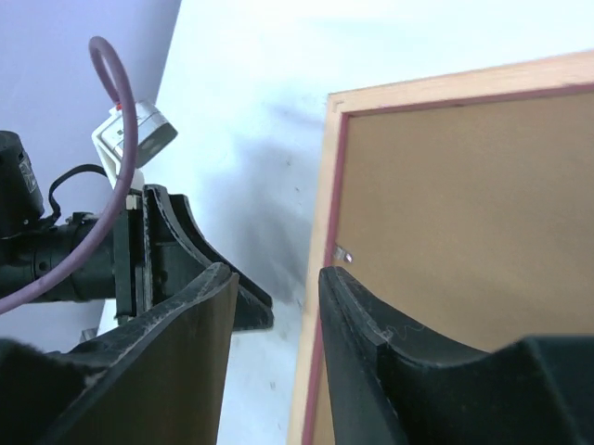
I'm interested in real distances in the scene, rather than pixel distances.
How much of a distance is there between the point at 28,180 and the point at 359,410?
263mm

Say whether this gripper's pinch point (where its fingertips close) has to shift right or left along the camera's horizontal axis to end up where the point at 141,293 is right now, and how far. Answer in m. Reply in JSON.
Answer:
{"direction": "left", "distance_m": 0.092}

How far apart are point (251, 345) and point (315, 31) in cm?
28.1

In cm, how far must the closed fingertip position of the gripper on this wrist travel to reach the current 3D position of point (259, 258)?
22.2

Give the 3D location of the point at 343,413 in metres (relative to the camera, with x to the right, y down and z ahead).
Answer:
(0.011, 0.044, 0.093)

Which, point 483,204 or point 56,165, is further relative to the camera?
point 56,165

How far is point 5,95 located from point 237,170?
0.308m

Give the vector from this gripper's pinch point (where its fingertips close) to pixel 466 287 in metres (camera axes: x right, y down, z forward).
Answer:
(0.106, 0.020, 0.088)

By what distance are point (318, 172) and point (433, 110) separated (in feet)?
0.301

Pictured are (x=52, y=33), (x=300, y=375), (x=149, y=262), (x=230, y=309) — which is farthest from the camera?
(x=52, y=33)

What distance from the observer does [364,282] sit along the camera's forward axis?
0.286 meters

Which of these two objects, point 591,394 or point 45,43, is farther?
point 45,43

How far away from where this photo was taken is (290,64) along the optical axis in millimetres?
356

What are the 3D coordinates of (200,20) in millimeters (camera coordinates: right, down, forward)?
(-115, -240, 473)

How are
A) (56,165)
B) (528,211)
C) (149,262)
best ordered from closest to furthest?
(528,211) → (149,262) → (56,165)

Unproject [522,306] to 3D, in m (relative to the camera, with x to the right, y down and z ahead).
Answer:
(0.120, 0.045, 0.216)

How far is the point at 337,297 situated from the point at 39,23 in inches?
20.72

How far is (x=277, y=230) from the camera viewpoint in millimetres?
355

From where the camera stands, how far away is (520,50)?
225 mm

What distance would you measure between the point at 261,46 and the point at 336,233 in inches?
8.12

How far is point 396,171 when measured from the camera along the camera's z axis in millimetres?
275

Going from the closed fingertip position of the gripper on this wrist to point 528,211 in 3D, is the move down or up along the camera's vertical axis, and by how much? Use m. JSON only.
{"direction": "up", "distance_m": 0.024}

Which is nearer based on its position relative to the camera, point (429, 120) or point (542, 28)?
point (542, 28)

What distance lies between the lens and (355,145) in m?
0.299

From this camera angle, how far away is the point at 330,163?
301 millimetres

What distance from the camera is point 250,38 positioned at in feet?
1.316

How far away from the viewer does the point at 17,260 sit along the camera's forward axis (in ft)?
0.834
